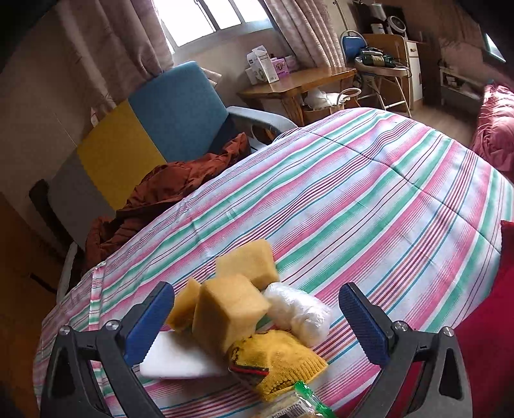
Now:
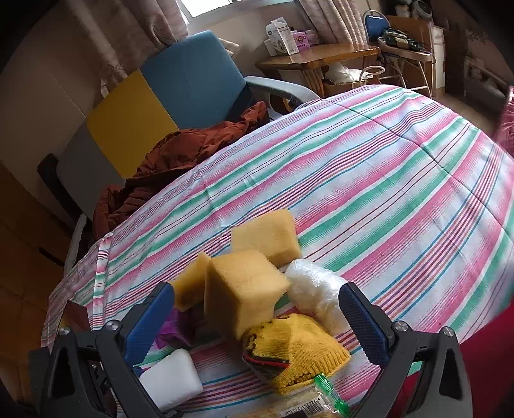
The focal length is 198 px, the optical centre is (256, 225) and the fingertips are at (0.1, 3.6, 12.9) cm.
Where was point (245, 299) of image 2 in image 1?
[234, 317]
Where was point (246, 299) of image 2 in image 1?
[235, 317]
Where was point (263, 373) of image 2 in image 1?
[247, 381]
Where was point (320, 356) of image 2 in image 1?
[297, 364]
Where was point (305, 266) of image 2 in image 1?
[279, 288]
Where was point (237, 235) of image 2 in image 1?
[221, 264]
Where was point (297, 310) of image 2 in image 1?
[276, 327]
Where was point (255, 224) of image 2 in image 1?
[237, 254]
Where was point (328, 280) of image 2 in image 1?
[299, 298]
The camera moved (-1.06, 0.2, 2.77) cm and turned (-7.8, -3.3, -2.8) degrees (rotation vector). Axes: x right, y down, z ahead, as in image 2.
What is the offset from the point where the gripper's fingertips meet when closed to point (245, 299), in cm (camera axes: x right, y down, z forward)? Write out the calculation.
In image 1: (234, 317)
Lens distortion: too large to triangulate
Depth ≈ 12.5 cm
Right of the camera ≈ -0.7 cm
Down from the camera ≈ 4.9 cm
Offset = (right, down, depth) - fingertips = (-0.7, 4.9, 12.5) - (0.1, 3.6, 12.9) = (-0.8, 1.3, -0.4) cm
If I closed now, would that point be between the fingertips? maybe
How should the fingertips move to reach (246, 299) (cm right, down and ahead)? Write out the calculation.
In image 1: (235, 317)
Lens distortion: too large to triangulate
Depth ≈ 12.5 cm
Right of the camera ≈ -0.6 cm
Down from the camera ≈ 4.9 cm
Offset = (right, down, depth) - fingertips = (-0.6, 4.9, 12.5) - (0.1, 3.6, 12.9) = (-0.7, 1.3, -0.4) cm
If I closed now, would that point be between the fingertips? maybe
